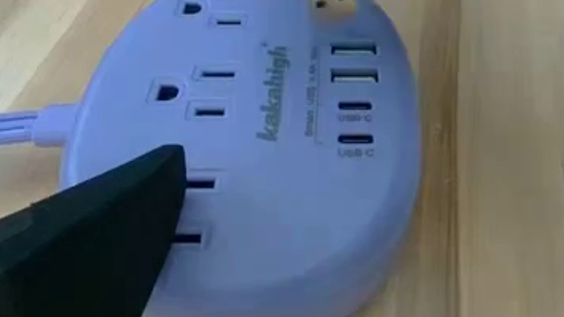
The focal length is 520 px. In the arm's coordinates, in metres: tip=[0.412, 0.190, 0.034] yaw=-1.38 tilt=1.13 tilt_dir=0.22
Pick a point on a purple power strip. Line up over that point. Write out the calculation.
Purple power strip: at (244, 174)
Where the gripper would land: (381, 182)
Offset right in the image ≈ -0.029 m
Offset up in the image ≈ 0.002 m
Image right, in the arm's axes = (cos(yaw), sin(yaw)) = (cos(-1.38), sin(-1.38)) = (0.190, -0.982)
Image up, in the arm's axes = (-sin(yaw), cos(yaw)) = (0.982, 0.190)
Move = offset right × image right + offset up × image up = -0.029 × (0.190, -0.982) + 0.002 × (0.982, 0.190) = (-0.004, 0.029) m
Goal = tip + move = (0.412, 0.190) + (-0.004, 0.029) = (0.408, 0.219) m
Length of the move = √((-0.004)² + 0.029²) = 0.029 m
Lined up to begin with (within 0.02 m)? 0.029 ≥ 0.02, so no
